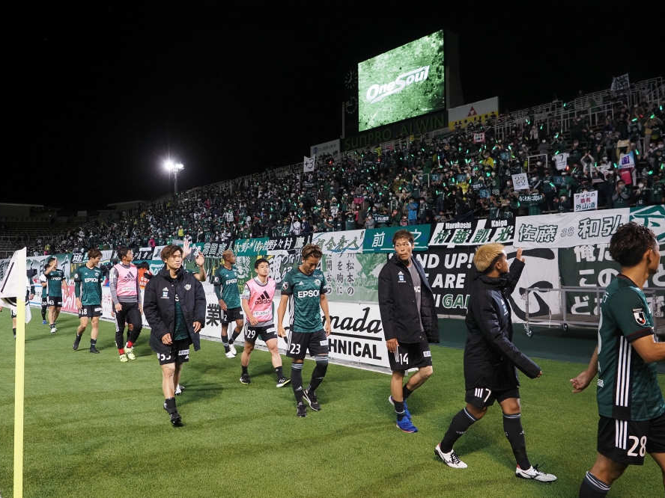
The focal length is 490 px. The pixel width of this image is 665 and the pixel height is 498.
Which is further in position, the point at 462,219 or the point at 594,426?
the point at 462,219

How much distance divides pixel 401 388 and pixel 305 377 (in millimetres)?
3078

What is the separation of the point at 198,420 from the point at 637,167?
13895 mm

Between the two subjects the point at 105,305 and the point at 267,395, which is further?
the point at 105,305

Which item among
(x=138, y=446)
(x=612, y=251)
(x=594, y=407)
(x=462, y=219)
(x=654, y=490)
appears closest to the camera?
(x=612, y=251)

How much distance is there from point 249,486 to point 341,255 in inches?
531

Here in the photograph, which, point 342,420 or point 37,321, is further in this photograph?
point 37,321

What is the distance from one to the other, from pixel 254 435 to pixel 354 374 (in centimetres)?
327

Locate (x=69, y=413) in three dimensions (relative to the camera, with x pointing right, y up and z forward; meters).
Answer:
(-3.25, -2.03, 5.98)

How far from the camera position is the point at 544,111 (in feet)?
77.1

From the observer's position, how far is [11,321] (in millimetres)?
16367

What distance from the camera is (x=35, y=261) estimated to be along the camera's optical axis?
30346 millimetres

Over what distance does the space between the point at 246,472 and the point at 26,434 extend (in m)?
2.68

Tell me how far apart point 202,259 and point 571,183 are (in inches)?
457

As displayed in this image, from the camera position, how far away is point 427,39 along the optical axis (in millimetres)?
28672

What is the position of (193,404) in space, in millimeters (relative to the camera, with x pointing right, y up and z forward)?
(-1827, -2053, 6398)

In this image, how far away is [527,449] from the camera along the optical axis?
4759mm

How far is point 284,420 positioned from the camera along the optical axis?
5.67 metres

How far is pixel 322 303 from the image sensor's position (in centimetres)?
641

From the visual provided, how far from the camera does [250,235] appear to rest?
23.7 meters

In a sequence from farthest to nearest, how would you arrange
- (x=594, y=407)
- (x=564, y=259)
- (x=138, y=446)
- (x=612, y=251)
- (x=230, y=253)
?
(x=564, y=259), (x=230, y=253), (x=594, y=407), (x=138, y=446), (x=612, y=251)

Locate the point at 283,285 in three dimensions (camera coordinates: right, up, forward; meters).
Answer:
(-0.64, -0.48, 6.38)

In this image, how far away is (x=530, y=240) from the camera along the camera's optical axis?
1303 cm
